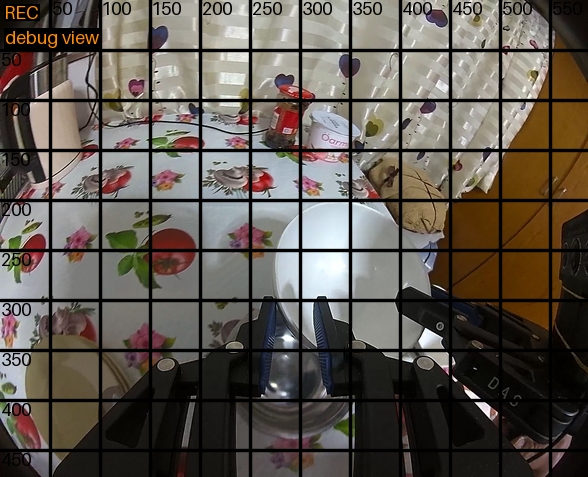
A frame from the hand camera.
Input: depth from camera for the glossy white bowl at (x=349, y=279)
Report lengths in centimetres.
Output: 17.2cm
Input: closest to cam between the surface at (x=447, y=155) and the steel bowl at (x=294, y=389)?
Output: The steel bowl at (x=294, y=389)
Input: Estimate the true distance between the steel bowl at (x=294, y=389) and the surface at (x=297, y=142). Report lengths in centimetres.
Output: 49.1cm
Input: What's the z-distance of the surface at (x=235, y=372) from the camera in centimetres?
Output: 6.8cm
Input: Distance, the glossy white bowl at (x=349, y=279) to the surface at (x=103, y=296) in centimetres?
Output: 25.6cm
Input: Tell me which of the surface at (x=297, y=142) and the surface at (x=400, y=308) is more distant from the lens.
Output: The surface at (x=297, y=142)
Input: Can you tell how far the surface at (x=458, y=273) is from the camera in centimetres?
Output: 81.5cm
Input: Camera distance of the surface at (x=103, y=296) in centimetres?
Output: 18.1cm
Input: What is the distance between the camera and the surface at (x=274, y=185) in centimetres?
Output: 36.6cm
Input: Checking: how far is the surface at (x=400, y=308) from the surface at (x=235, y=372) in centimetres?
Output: 11.4cm
